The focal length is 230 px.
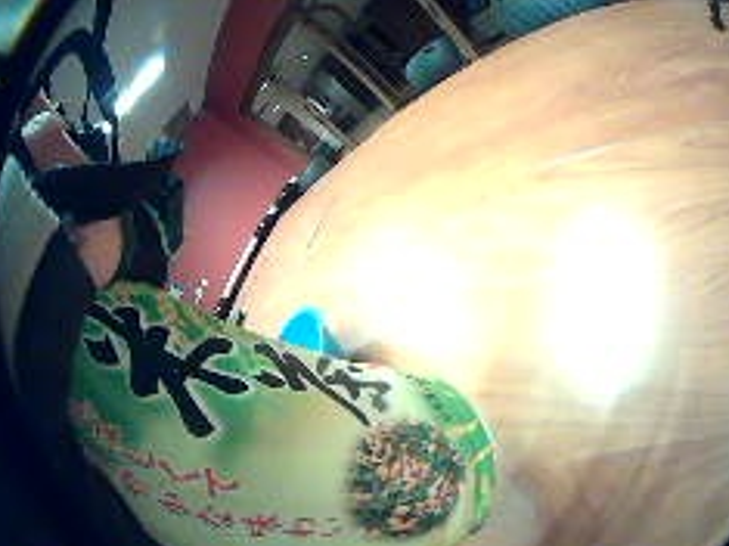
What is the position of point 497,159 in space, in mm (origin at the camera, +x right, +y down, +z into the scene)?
(162, -143, 241)

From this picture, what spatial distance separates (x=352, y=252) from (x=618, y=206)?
0.416 meters

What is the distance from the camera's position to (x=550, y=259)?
145 millimetres

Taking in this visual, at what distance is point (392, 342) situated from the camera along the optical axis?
26.1 cm

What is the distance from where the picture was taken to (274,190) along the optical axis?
353.9cm

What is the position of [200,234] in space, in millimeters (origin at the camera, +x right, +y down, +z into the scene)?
(-2693, -568, 3423)

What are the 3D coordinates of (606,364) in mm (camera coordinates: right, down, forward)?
(139, 60, 86)

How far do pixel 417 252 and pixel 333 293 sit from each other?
0.692 ft

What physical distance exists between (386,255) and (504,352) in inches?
9.03

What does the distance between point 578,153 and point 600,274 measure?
135mm

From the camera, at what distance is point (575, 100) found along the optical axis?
16.2cm

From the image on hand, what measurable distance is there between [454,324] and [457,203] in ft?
0.512

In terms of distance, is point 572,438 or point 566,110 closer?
point 572,438

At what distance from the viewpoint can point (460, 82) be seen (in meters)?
0.477

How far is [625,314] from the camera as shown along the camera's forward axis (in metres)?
0.086

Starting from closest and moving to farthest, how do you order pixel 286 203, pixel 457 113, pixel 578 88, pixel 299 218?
pixel 578 88, pixel 457 113, pixel 299 218, pixel 286 203

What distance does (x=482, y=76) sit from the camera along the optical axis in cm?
39.7

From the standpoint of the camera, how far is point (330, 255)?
21.71 inches

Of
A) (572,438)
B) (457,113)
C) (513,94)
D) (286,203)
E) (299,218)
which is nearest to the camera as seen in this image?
(572,438)

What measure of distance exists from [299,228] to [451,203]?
86.2 cm

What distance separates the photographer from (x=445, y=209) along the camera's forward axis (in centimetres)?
28.4

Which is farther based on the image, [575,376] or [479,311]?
[479,311]

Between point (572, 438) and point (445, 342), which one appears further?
point (445, 342)
